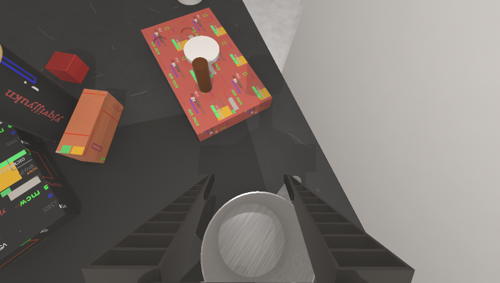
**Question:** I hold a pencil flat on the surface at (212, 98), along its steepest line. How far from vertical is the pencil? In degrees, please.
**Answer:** 90

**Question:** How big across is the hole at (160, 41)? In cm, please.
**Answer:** 2.0

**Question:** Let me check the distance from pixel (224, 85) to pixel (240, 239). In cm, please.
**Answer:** 20.8

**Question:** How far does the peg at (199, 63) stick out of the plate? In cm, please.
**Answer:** 4.8

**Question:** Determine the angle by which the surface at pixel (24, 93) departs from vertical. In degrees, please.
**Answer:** 0

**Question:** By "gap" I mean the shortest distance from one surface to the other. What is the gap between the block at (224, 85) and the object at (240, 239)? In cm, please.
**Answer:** 10.1

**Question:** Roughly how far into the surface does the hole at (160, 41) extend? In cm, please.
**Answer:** 0.3

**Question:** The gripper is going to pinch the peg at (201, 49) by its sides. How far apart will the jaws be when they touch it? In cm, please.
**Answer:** 5.3

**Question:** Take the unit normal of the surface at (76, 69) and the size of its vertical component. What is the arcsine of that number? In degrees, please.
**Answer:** 0

